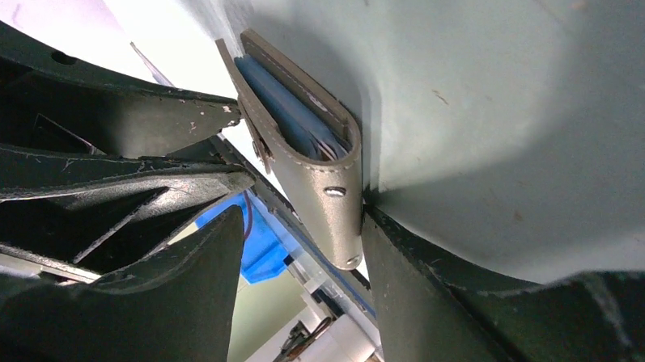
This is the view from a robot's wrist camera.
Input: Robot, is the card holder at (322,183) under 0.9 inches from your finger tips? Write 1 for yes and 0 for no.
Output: 0
